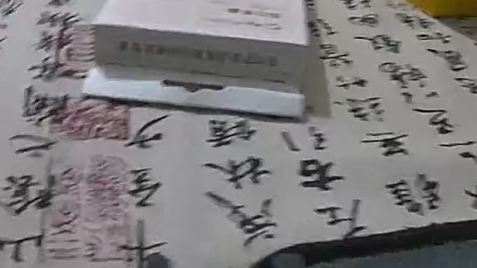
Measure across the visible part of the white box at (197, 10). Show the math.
True size ≈ 9.2 cm
Opposite edges: (109, 0), (306, 23)
Size in the image = √((306 - 109)² + (23 - 0)²) = 198 px
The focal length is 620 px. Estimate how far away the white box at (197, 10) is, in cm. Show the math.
Depth = focal length × true size / size in the image = 620 × 9.2 / 198 = 28.8 cm
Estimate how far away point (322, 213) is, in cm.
20.8
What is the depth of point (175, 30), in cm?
26.5
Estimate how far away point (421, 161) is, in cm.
23.8
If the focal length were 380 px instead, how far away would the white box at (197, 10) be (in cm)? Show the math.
Depth = focal length × true size / size in the image = 380 × 9.2 / 198 = 17.7 cm
